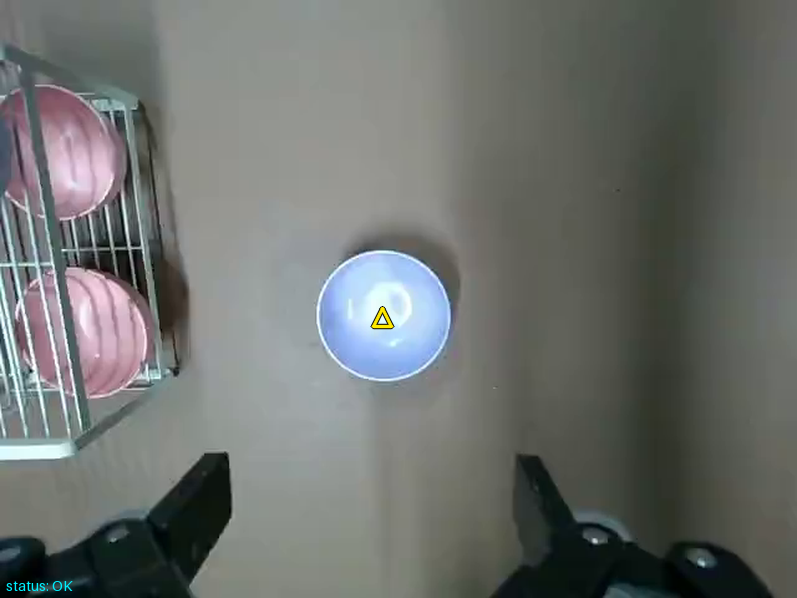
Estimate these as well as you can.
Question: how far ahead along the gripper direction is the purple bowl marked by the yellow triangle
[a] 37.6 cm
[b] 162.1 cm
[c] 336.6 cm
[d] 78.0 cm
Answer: [a]

